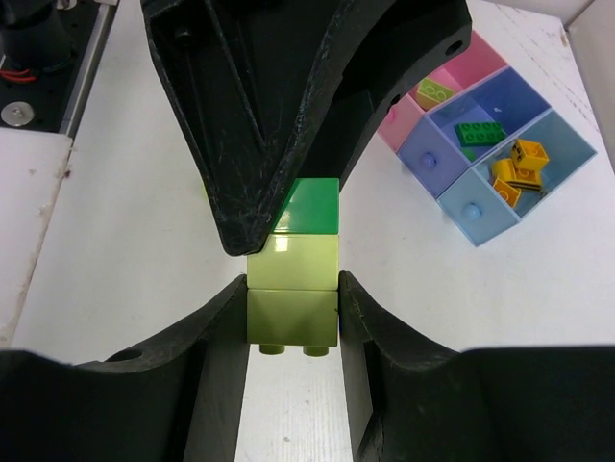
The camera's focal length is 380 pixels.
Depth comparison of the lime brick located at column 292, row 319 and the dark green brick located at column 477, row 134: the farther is the dark green brick.
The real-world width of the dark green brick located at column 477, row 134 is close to 3.2cm.
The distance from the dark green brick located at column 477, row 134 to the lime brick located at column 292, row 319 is 45.1cm.
